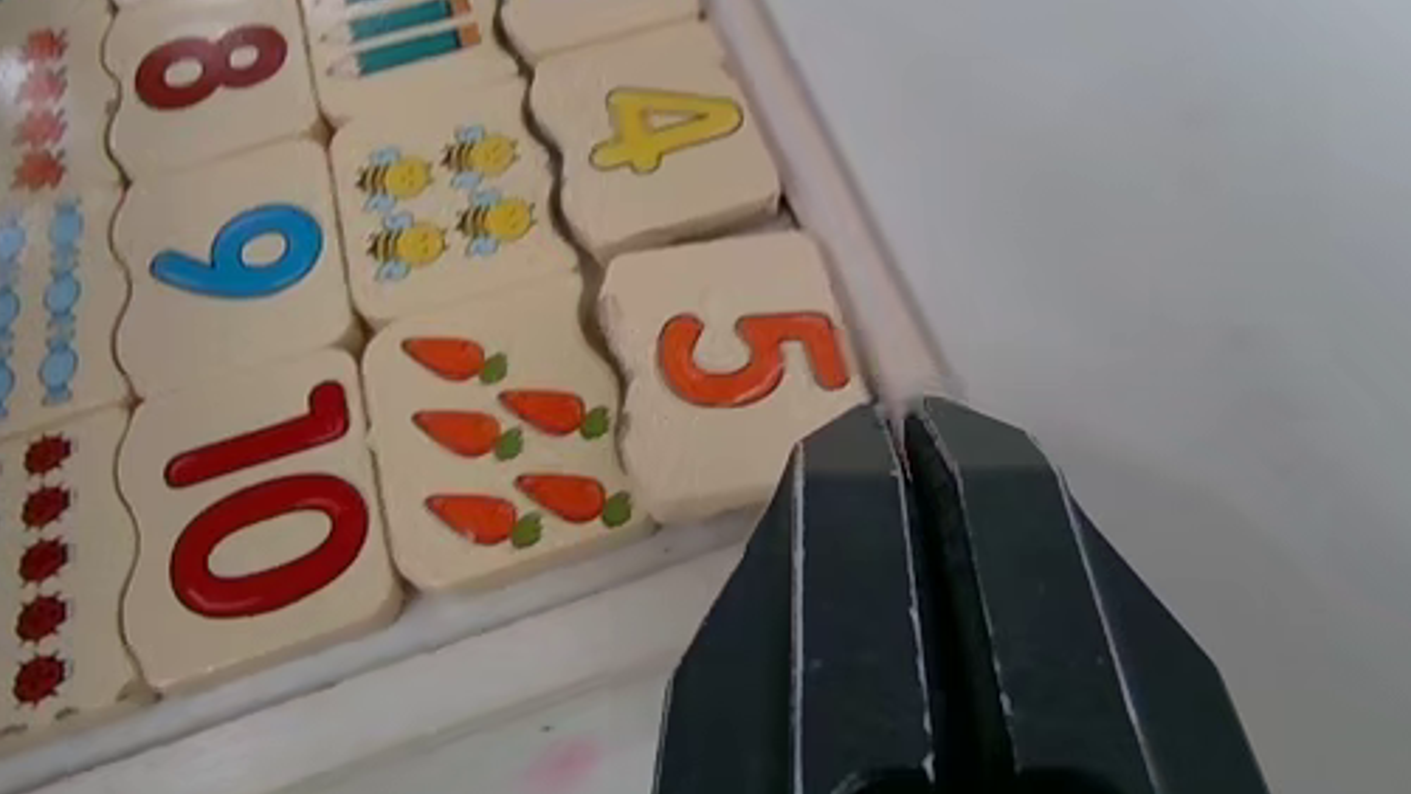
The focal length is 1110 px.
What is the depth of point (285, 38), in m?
0.160
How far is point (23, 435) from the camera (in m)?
0.128
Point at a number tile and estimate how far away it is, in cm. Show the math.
Pixel: (491, 395)
Edge pixels: (380, 471), (618, 403)
Span in the image = sqrt((618 - 380)^2 + (471 - 403)^2) = 248 px
Actual span ≈ 2.8 cm
Depth = focal length * actual span / span in the image = 1110 * 2.8 / 248 = 12.5 cm
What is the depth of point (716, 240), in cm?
13.8
